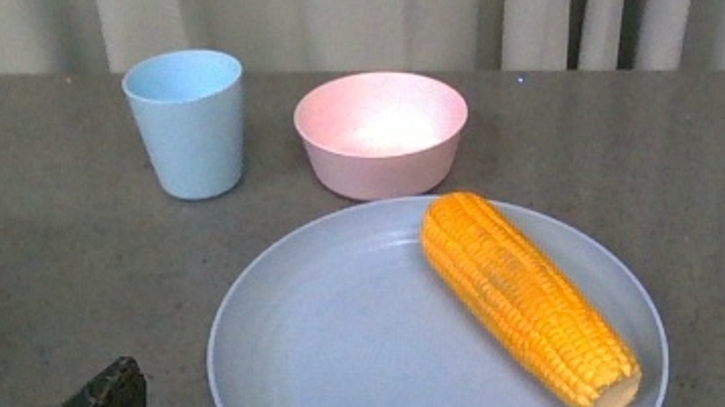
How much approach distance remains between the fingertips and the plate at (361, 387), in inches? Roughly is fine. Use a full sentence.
The approach depth from the fingertips to the plate at (361, 387) is about 9 inches.

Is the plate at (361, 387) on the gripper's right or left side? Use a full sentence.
The plate at (361, 387) is positioned to the gripper's left.

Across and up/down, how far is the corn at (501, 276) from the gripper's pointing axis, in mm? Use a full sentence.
The in-plane displacement from the gripper axis to the corn at (501, 276) amounts to 38 millimetres to the right and 171 millimetres down.

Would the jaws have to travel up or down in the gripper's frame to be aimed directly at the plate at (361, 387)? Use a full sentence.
For pointing at the plate at (361, 387), the required vertical shift in the tool frame is down.

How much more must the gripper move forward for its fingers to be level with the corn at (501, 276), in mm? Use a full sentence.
Only counting the approach direction, the corn at (501, 276) is forward of the fingertip plane by 259 millimetres.

